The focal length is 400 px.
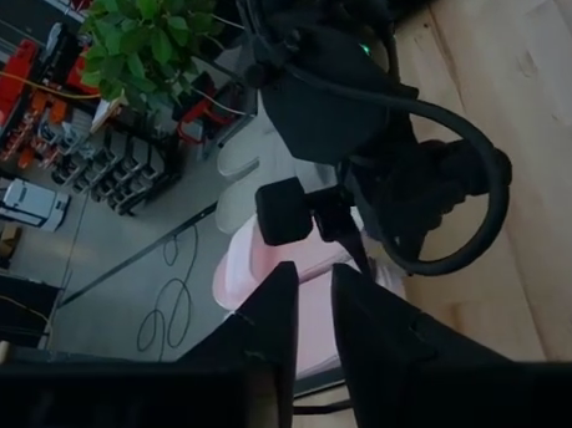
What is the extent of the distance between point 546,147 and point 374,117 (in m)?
0.364

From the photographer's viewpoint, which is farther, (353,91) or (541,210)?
(541,210)

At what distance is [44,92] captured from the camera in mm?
2661

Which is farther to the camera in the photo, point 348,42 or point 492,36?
point 492,36

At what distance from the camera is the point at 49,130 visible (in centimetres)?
278.5

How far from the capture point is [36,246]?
16.481 feet

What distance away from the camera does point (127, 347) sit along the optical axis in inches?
106.36

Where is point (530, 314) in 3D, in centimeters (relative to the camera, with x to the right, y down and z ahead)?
(24.7, 10.2, 41.1)

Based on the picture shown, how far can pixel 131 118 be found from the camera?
11.176ft

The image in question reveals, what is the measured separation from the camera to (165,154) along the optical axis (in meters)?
3.329

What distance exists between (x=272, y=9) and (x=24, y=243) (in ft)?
19.242

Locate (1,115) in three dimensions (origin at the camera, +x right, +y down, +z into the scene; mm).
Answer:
(-1912, -666, 2645)

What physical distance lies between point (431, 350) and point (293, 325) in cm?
3.2

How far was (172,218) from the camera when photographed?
9.765 ft

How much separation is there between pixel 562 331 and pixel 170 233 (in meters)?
2.757

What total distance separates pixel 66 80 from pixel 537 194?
10.718 ft

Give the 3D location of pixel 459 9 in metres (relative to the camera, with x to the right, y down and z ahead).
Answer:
(0.274, -0.324, 0.640)

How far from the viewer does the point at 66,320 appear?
12.393 ft

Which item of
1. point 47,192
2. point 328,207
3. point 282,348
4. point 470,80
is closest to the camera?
point 282,348

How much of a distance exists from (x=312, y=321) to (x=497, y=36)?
1.576ft

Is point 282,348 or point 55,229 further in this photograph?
point 55,229

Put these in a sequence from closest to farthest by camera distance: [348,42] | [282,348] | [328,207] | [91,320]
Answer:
[282,348] → [348,42] → [328,207] → [91,320]

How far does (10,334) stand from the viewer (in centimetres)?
337.3
